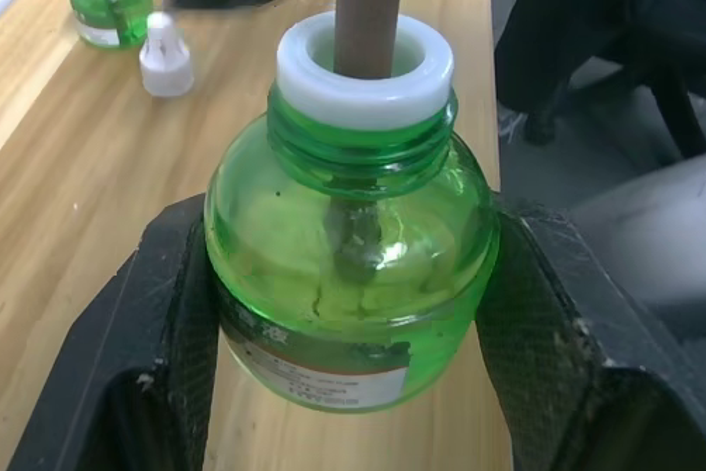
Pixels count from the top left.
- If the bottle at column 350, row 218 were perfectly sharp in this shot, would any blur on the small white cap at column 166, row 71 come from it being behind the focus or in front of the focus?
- Behind the focus
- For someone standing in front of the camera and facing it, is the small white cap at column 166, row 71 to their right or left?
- Right
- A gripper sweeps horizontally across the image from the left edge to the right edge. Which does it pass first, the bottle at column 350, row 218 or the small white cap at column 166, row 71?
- The small white cap
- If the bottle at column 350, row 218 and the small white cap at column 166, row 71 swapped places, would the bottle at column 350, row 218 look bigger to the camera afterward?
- No
